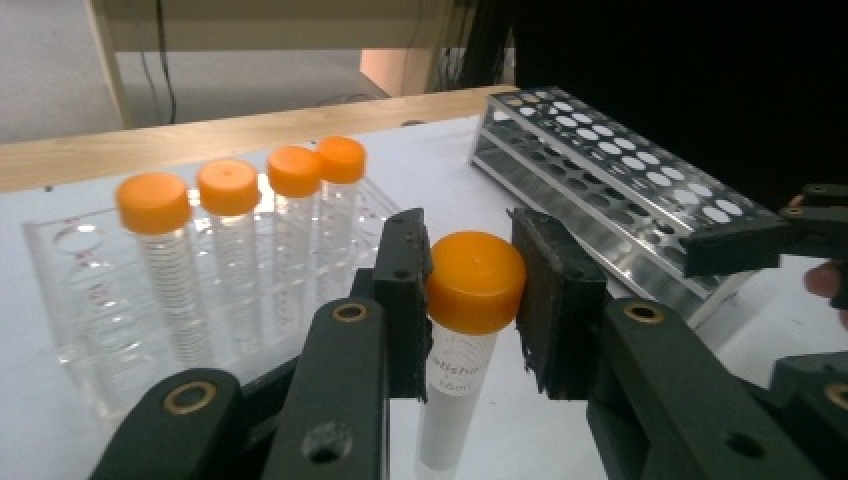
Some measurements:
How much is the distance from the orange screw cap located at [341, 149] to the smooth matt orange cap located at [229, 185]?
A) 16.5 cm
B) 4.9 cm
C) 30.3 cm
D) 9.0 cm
B
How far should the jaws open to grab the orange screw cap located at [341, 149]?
1.7 cm
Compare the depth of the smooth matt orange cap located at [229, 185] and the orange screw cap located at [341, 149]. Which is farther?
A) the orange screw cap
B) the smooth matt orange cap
A
